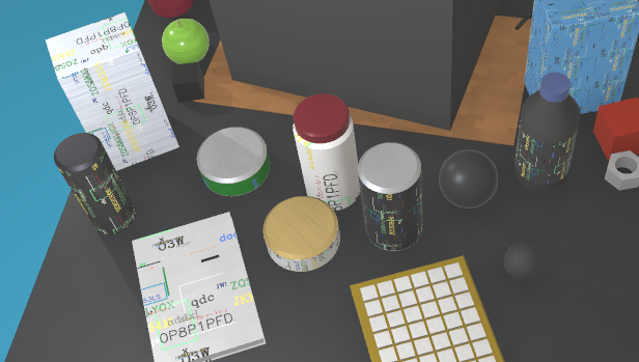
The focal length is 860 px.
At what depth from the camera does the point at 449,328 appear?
2.929ft

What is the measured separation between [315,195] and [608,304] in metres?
0.342

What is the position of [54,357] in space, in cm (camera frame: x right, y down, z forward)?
(-28.9, 19.2, 94.5)

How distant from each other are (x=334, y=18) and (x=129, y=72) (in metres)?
0.238

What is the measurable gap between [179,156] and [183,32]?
16.9cm

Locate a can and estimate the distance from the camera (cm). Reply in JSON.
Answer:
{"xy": [391, 195], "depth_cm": 88.1}

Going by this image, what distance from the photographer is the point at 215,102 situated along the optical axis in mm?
1135

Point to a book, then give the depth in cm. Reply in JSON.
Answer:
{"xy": [196, 295], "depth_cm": 95.4}

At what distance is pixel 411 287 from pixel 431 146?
206 millimetres

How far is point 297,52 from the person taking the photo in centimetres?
105.6

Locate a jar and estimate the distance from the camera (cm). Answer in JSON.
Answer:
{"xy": [327, 149], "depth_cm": 91.5}

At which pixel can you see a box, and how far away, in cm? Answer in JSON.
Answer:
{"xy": [112, 90], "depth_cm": 98.6}

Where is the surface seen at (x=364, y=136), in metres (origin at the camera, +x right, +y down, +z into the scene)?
(0.056, -0.055, 1.075)

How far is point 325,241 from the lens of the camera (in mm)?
951

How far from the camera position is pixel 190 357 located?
0.911 metres

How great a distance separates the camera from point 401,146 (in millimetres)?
906

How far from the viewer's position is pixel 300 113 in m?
0.920

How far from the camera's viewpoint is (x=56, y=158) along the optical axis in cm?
93.4
